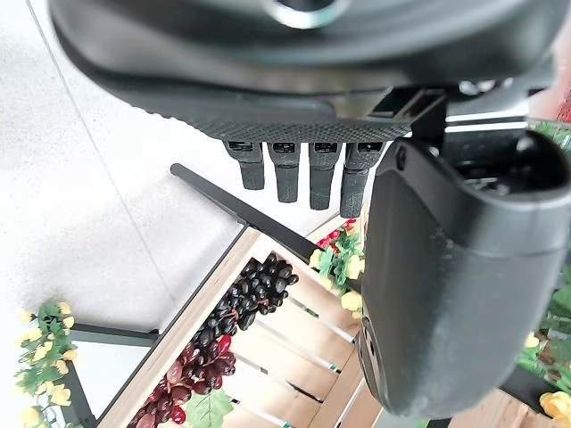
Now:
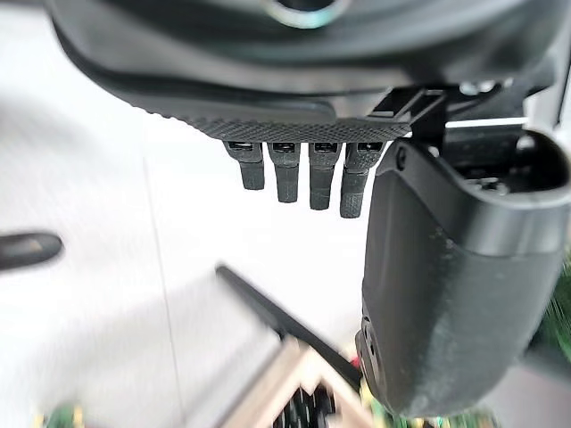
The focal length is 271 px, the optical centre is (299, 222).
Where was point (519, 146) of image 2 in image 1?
on the gripper
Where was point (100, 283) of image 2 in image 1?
[40, 188]
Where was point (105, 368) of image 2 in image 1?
[80, 268]
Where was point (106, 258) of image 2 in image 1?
[36, 161]
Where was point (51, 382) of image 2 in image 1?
[28, 286]
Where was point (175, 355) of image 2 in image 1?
[149, 251]
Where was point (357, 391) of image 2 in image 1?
[309, 263]
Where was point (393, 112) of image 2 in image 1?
on the gripper
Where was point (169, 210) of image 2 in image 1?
[91, 99]
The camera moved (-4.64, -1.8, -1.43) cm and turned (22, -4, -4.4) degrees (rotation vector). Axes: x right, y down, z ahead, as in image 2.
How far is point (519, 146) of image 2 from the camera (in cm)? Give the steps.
In image 1: it moves with the camera, so can't triangulate
Estimated depth ≈ 6.2 cm
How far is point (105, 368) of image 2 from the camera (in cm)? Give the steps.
In image 1: (80, 268)
Lens distortion: small
With the camera's turn undone = (80, 268) rotated by (-22, 4, 4.4) degrees = (76, 363)
Disparity in x = 76 − 105 = -29 px
Pixels from centre = 76 − 299 = -223 px
Depth = (focal length × move right − pixels from centre × move ahead) / disparity = (271 × (-4.64) − (-223) × (-1.43)) / (-29) = (-1257.44 − 318.89) / (-29) = -1576.33 / (-29) = 54.4 cm
